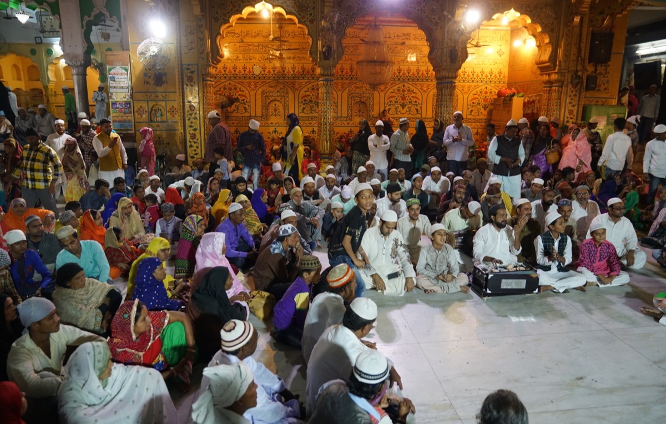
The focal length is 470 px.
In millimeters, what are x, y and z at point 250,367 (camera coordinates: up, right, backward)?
(-954, -505, -2855)

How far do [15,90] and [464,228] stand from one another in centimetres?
1777

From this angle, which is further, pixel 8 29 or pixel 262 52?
pixel 8 29

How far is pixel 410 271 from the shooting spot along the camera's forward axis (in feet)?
17.1

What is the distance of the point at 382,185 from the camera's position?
8.41 metres

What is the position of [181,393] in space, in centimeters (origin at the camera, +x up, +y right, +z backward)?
(-132, -111, -339)

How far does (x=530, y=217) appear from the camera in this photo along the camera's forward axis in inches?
241

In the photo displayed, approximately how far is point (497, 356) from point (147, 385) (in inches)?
108

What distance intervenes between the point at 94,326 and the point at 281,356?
58.5 inches

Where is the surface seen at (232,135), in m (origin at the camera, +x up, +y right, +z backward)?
(2.10, -2.78, -12.85)

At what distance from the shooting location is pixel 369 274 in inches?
207

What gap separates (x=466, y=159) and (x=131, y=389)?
8.05m

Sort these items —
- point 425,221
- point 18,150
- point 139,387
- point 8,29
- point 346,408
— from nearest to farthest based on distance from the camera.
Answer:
point 346,408
point 139,387
point 425,221
point 18,150
point 8,29

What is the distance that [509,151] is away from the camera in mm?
7586

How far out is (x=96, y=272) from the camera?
4.62 metres

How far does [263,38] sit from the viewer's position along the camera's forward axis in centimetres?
1270

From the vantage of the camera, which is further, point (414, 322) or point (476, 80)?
point (476, 80)

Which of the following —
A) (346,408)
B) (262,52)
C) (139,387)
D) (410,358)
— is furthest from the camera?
(262,52)

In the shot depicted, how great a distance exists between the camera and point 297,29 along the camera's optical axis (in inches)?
498

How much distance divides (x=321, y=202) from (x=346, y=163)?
309 cm

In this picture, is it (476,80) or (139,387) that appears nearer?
(139,387)

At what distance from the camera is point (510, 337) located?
4.23m

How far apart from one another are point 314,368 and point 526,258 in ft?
13.7
